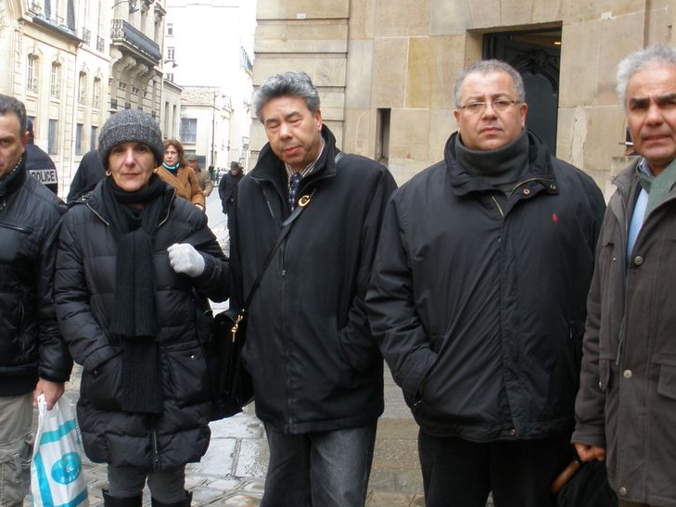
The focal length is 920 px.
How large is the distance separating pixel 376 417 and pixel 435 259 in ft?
2.64

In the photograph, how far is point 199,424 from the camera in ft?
12.1

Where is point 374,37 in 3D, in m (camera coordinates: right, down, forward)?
(0.39, -2.35, 10.01)

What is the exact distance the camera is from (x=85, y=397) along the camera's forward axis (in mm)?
3666

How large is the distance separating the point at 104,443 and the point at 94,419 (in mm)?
105

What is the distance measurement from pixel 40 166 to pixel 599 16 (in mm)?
4726

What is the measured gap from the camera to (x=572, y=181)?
328cm

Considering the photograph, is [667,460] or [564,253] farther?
[564,253]

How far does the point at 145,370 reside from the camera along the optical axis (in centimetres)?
356

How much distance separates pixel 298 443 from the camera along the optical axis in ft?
12.2

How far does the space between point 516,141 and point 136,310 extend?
1.56 m

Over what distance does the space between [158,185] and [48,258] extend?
53 centimetres

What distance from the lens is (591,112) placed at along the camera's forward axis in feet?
25.7

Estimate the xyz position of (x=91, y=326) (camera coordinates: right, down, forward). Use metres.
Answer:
(-0.96, 0.29, 3.60)

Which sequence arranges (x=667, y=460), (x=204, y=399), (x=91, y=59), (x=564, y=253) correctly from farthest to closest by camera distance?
(x=91, y=59) → (x=204, y=399) → (x=564, y=253) → (x=667, y=460)

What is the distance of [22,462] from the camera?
12.3 feet

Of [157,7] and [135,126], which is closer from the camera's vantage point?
[135,126]

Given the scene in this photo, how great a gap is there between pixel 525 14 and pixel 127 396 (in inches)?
248

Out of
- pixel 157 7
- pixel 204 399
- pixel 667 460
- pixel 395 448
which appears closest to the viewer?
pixel 667 460

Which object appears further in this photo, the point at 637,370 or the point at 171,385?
the point at 171,385

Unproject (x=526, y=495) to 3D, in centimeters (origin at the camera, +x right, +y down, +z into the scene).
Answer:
(66, 85, 321)

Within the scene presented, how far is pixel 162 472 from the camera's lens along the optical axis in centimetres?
373

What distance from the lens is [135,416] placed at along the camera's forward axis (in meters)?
3.60
